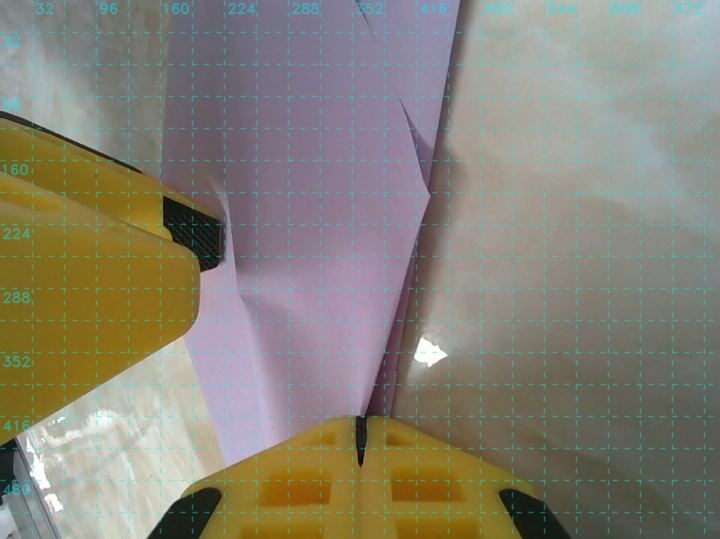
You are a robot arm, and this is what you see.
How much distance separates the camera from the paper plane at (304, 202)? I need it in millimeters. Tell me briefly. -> Looks like 99 millimetres.
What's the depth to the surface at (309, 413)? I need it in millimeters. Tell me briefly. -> The depth is 105 millimetres.
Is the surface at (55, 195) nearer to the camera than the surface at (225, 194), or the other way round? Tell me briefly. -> The surface at (55, 195), it seems.
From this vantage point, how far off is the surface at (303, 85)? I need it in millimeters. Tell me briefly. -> That's 98 millimetres.
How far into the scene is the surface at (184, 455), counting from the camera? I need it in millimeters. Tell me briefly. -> Estimated at 150 millimetres.
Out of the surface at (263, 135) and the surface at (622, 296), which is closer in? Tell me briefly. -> Pretty sure it's the surface at (622, 296).
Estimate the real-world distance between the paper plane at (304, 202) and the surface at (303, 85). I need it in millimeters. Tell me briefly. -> ~26 millimetres
